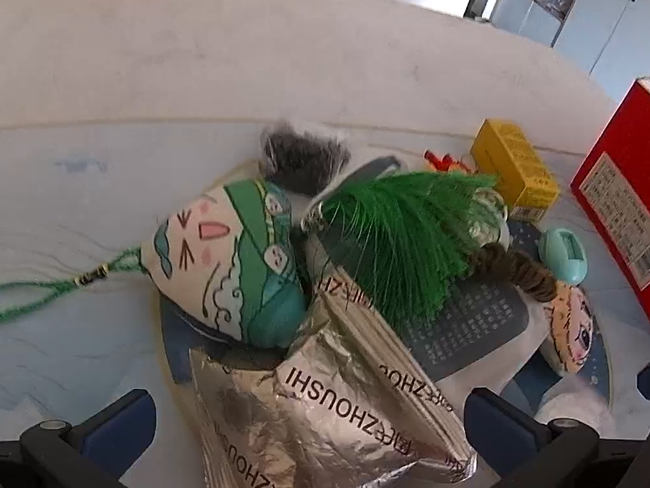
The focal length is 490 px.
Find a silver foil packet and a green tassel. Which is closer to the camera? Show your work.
Silver foil packet: pixel (303, 438), depth ≈ 13.5 cm
Green tassel: pixel (400, 234), depth ≈ 16.5 cm
Compare the depths: 13.5 < 16.5
Answer: silver foil packet
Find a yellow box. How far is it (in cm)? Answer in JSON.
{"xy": [501, 149], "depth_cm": 29.4}
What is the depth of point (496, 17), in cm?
260.8
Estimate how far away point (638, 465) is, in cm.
6.9
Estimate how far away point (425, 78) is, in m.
0.390
